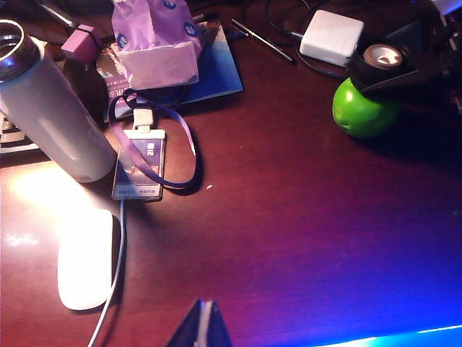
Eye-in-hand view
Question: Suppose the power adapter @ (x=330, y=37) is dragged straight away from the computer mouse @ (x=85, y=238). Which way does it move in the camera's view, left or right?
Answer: Right.

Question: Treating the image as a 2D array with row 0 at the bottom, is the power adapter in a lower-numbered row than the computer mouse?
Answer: No.

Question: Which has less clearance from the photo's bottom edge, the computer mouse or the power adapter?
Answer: The computer mouse.

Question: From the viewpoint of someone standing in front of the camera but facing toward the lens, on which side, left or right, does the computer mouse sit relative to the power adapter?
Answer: Right.

